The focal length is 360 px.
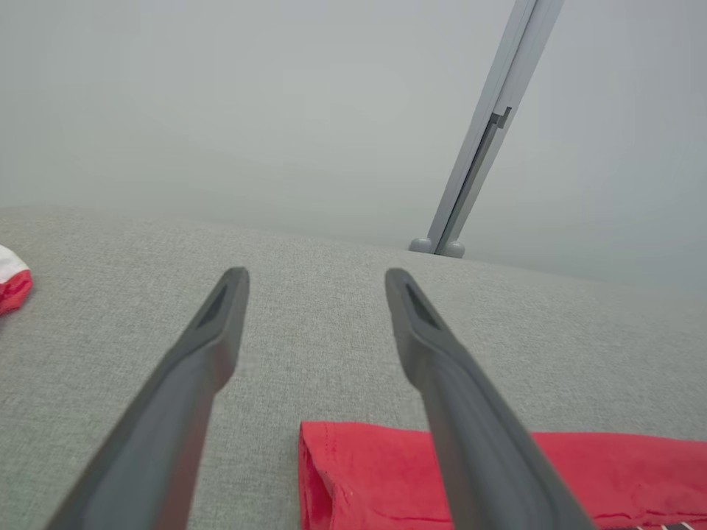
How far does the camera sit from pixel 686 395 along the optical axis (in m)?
0.30

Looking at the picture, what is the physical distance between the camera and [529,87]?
58.2 cm

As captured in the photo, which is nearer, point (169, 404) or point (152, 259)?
point (169, 404)

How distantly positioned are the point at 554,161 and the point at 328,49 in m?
0.44

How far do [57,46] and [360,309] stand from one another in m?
0.63

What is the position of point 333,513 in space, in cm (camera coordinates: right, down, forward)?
(-1.0, 11.6, 16.9)

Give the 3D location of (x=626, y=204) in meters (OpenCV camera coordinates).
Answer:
(0.521, -0.117, 0.706)

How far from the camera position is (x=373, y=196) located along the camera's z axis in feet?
2.22

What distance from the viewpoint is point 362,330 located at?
28.4cm

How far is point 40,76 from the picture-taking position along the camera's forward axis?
52.3cm

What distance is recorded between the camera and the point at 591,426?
25.3 cm

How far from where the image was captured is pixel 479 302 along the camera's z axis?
352 millimetres

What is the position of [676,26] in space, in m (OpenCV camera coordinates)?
(0.491, -0.362, 0.536)

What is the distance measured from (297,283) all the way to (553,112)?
549 mm

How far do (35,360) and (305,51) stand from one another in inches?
20.55

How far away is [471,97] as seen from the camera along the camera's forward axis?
0.58 meters

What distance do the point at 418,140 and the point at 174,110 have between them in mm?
415

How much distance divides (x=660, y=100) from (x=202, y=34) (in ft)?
2.44

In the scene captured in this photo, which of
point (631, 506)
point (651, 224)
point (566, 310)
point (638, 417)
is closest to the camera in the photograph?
point (631, 506)

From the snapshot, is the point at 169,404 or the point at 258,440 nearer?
the point at 169,404

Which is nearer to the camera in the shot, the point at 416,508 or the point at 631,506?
the point at 416,508

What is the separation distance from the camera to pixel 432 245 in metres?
0.75

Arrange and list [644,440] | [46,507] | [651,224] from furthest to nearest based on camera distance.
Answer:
[651,224], [644,440], [46,507]
